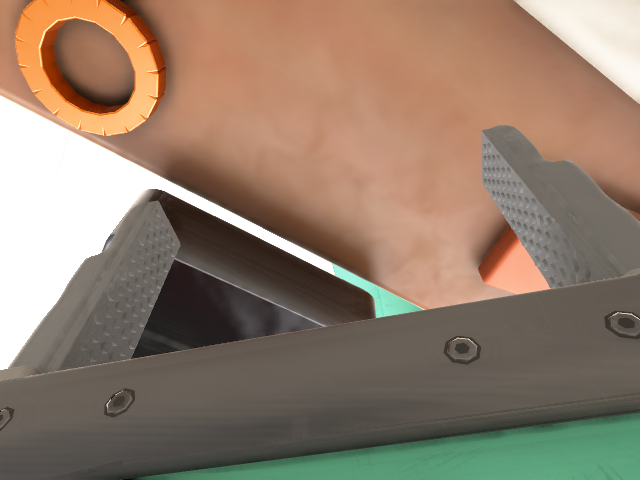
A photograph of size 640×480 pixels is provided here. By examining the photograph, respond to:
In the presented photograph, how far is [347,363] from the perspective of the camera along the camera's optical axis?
61 mm

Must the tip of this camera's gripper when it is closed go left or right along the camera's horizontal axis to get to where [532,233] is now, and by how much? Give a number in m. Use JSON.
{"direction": "right", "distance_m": 0.054}

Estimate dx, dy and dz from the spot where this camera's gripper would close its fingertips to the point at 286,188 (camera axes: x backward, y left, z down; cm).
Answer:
(-9.4, 1.8, -1.2)

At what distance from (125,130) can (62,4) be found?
5.7 cm

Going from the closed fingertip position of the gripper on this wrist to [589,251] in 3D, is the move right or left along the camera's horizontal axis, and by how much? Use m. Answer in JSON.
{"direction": "right", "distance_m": 0.054}

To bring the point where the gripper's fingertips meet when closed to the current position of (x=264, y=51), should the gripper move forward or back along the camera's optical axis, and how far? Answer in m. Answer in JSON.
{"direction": "forward", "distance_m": 0.053}

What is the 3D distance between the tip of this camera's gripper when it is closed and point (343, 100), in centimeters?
8.4

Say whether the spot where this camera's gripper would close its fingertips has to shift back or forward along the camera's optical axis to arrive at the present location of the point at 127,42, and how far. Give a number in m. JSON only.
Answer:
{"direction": "forward", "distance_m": 0.040}

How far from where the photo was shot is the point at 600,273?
0.08m

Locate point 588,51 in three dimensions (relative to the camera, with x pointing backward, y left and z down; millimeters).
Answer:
(-179, -110, -78)

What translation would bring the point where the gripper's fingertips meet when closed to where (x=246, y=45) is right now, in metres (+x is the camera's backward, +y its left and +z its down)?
(-0.051, 0.034, -0.074)

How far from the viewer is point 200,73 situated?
211 mm

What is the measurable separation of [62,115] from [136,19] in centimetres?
6.1

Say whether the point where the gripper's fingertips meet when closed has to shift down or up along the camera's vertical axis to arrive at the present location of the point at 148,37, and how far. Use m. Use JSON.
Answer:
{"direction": "up", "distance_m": 0.074}

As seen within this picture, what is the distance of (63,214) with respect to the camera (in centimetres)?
117.9

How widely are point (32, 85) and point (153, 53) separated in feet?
0.20

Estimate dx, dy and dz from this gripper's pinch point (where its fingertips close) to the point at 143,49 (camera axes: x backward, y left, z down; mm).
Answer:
(-42, 78, -68)

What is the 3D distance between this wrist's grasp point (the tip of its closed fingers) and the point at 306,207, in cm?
10.1

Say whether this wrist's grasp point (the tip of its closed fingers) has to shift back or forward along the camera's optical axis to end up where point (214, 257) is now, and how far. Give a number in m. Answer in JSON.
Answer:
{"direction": "forward", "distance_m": 0.074}

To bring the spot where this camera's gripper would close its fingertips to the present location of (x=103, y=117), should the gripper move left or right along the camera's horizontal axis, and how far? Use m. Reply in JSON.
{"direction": "left", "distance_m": 0.105}
